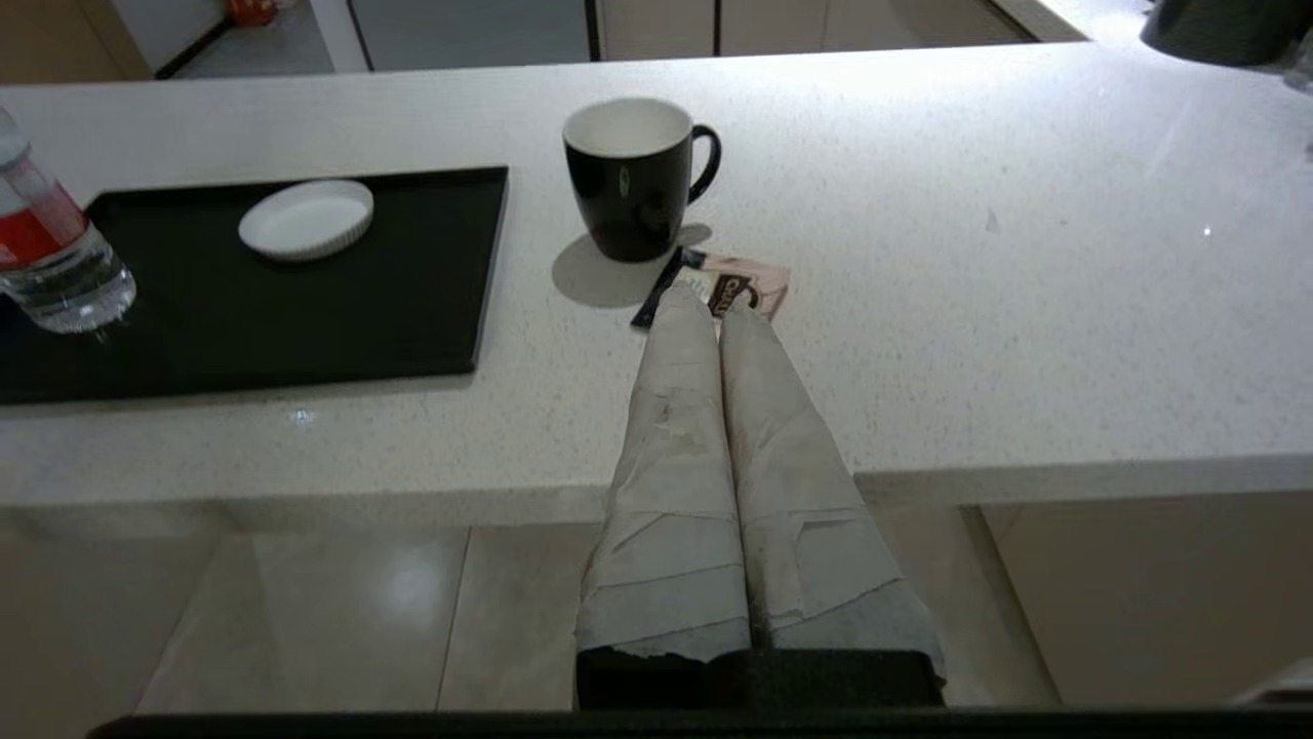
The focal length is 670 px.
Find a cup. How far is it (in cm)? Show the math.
Location: (631, 134)
Endpoints: (630, 98), (667, 249)
Size in the image = √((667 − 630)² + (249 − 98)²) = 155 px
Real size ≈ 10.7 cm
Distance = focal length × real size ÷ size in the image = 670 × 10.7 ÷ 155 = 46.3 cm
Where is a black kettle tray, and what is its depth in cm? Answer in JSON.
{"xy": [243, 321], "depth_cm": 43.6}
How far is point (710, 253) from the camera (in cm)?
48.4
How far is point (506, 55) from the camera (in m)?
1.869
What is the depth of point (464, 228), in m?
0.501
